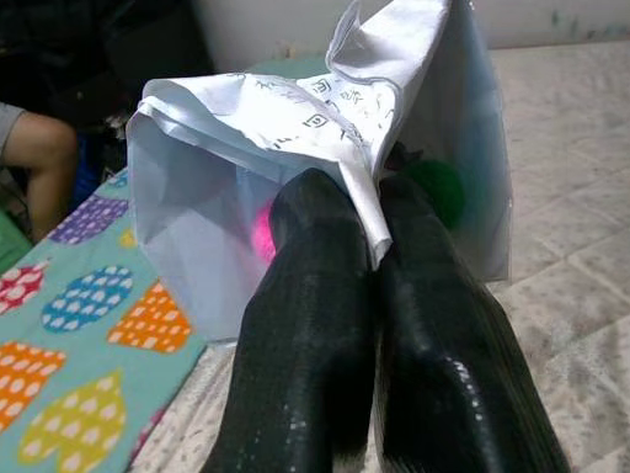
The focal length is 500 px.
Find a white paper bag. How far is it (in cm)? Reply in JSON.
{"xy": [218, 143], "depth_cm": 11.2}
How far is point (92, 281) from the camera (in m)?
0.787
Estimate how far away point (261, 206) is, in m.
0.122
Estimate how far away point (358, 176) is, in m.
0.086
